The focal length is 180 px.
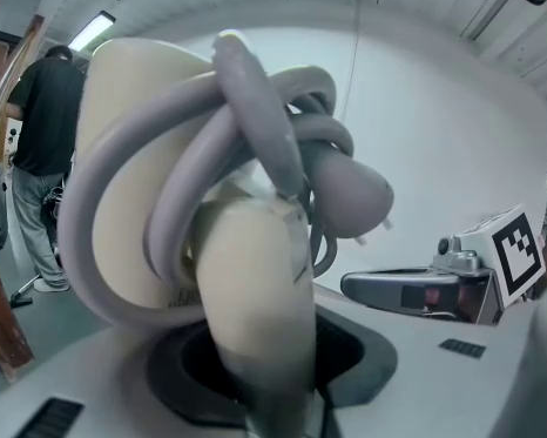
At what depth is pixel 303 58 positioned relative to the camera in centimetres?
86.1

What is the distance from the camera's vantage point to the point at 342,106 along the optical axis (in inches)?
33.78

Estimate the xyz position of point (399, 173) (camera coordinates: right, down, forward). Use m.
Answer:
(0.664, -0.233, 0.805)

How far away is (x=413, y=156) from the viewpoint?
0.771m

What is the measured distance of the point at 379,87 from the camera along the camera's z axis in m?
0.778

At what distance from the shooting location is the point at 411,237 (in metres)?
0.810

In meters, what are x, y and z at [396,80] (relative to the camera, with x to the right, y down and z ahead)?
(0.722, -0.789, 0.740)

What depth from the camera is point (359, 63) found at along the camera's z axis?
788mm

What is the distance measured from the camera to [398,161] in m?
0.802

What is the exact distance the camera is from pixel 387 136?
0.805 m

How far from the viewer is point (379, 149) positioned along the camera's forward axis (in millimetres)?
832
